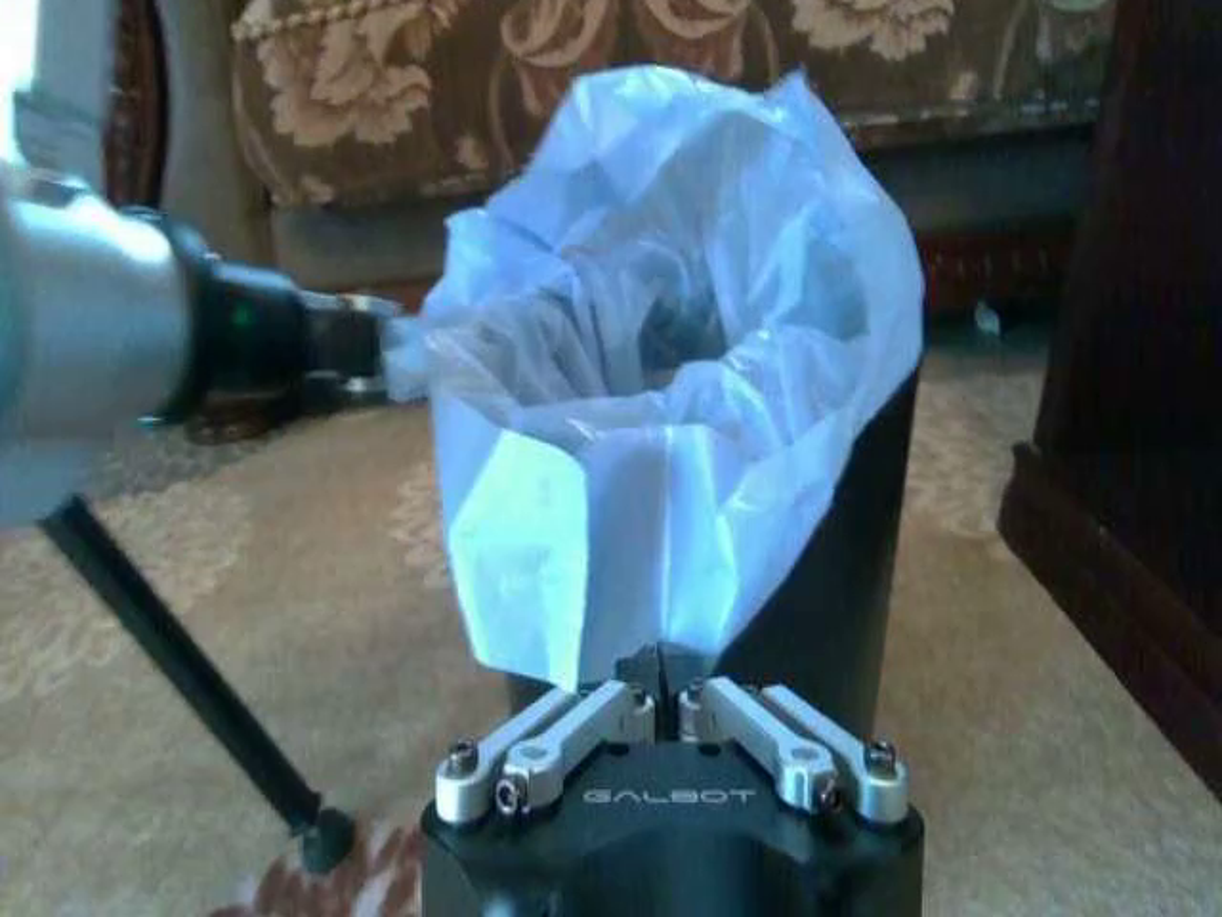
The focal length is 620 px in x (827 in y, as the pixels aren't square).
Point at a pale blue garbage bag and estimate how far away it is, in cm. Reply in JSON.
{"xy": [673, 323], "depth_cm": 38.3}
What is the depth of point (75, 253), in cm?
21.7
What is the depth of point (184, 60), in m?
0.76
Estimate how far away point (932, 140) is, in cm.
76.5
